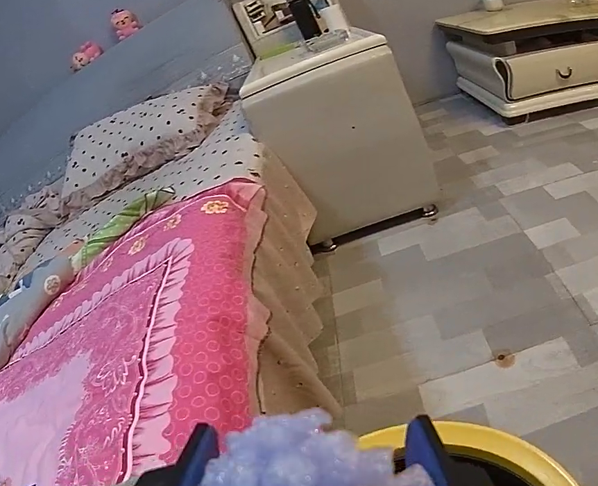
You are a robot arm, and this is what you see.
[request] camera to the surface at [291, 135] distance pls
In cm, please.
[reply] 121.3 centimeters
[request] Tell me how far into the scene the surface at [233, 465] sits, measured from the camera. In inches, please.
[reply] 3.3 inches
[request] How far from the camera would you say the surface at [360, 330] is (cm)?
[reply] 107.5 centimeters
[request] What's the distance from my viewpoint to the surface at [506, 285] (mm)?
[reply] 990 millimeters
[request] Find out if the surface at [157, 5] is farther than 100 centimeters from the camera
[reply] Yep
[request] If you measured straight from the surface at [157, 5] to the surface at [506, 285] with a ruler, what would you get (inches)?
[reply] 84.3 inches
